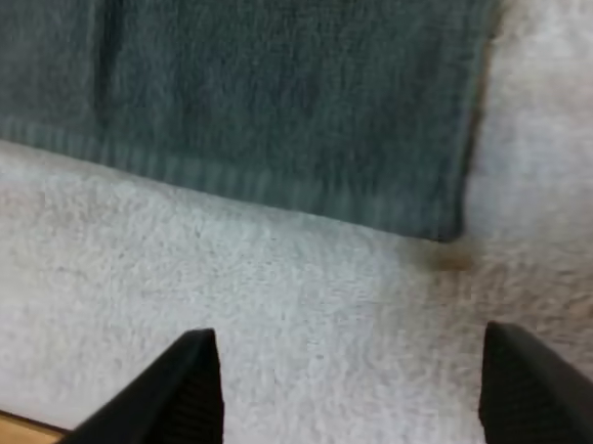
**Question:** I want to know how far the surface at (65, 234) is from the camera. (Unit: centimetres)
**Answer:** 29.1 centimetres

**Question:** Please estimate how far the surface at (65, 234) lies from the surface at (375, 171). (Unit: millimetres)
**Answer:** 158 millimetres

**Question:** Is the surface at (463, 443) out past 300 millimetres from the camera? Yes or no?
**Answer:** no

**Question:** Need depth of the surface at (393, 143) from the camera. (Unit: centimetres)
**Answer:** 20.5 centimetres

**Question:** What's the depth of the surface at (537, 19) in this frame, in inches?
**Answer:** 7.2 inches

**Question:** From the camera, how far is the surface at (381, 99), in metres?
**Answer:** 0.206 metres

